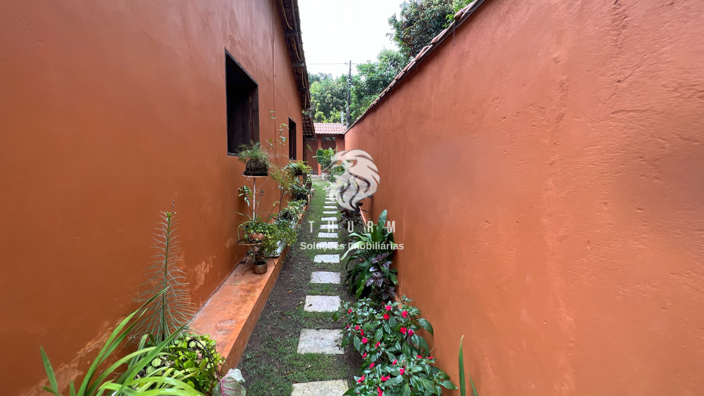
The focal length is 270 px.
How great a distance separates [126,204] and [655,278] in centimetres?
194

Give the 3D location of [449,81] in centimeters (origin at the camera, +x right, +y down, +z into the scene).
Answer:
(56, -67, 152)

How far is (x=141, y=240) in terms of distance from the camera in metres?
1.47

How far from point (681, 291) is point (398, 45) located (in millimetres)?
10491

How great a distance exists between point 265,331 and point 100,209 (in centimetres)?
167

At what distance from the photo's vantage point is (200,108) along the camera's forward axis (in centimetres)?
214

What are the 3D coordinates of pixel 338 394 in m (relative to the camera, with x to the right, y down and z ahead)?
(-0.09, 1.28, 1.72)

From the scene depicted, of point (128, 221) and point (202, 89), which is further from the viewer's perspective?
point (202, 89)

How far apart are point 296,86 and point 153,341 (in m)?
6.76

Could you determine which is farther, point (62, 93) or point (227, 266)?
point (227, 266)

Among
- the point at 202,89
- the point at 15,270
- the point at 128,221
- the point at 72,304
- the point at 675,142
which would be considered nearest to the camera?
the point at 675,142

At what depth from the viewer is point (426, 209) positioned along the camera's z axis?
72.9 inches

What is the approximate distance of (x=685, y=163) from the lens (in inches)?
19.4

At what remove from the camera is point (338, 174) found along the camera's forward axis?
26.1ft

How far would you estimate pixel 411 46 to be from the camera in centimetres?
869

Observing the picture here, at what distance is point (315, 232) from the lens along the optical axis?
528 centimetres

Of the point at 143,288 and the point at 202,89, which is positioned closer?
the point at 143,288

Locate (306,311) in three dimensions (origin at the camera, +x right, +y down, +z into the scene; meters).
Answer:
(-0.46, 1.14, 2.68)

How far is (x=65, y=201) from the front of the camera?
3.41 ft

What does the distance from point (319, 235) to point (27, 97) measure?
4343mm

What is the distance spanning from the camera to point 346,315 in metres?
2.18

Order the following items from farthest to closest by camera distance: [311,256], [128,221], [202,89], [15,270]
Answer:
1. [311,256]
2. [202,89]
3. [128,221]
4. [15,270]

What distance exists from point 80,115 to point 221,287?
1899 millimetres
